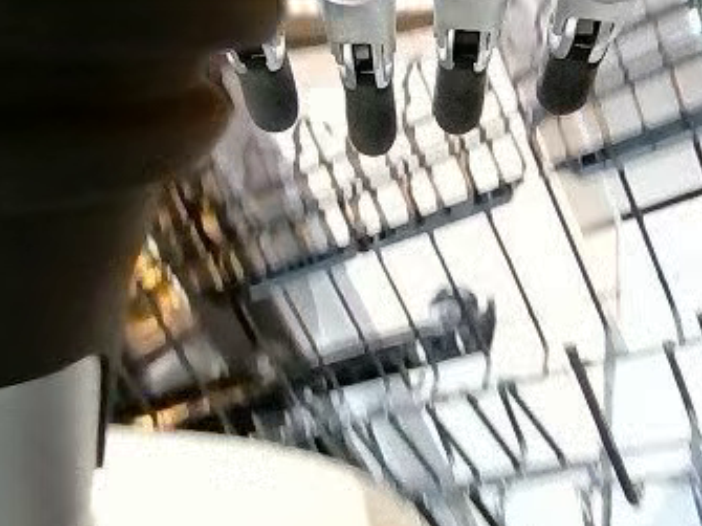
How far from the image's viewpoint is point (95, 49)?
42 mm

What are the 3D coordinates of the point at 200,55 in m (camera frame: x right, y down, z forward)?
(-0.012, -0.016, 0.053)

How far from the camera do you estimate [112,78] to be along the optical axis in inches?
1.76

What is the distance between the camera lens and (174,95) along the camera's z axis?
0.050m

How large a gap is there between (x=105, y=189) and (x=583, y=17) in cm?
13.5

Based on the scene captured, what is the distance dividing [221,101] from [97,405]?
1.15 inches

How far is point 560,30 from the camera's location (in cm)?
15.9

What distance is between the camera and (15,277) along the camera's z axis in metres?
0.048

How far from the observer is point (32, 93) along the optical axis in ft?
0.135

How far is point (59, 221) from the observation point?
4.7 cm

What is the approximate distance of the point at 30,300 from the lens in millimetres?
49

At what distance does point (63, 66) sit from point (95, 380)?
2.7cm

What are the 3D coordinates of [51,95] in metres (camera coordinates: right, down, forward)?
(-0.018, -0.010, 0.042)

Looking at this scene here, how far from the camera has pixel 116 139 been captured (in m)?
0.046

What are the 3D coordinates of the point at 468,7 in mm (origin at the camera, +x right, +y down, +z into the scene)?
(28, -61, 160)
